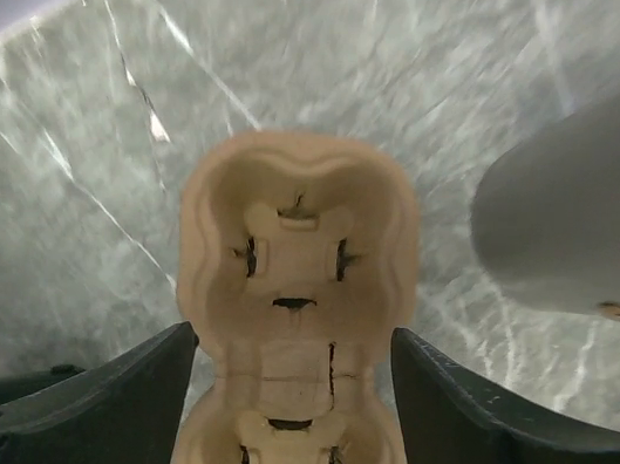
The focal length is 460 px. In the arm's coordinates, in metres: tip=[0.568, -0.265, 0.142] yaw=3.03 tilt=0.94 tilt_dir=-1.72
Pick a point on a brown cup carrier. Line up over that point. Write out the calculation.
Brown cup carrier: at (301, 222)
Spot straight below the gripper: (290, 327)
Offset right in the picture ≈ 0.005 m
Offset up in the picture ≈ 0.053 m
Picture right, in the arm's axes = (cos(yaw), sin(yaw)) = (cos(3.03), sin(3.03)) = (-0.994, 0.111)
Picture up, in the arm's axes = (-sin(yaw), cos(yaw)) = (-0.111, -0.994)
Move = offset right · picture right + offset up · picture up = 0.005 · (-0.994, 0.111) + 0.053 · (-0.111, -0.994) = (-0.011, -0.052) m
Target = tip + move = (0.568, -0.265) + (-0.011, -0.052) = (0.557, -0.317) m
Length of the move = √((-0.011)² + (-0.052)²) = 0.053 m
Lined up before the move (within 0.02 m)? 0.053 ≥ 0.02, so no
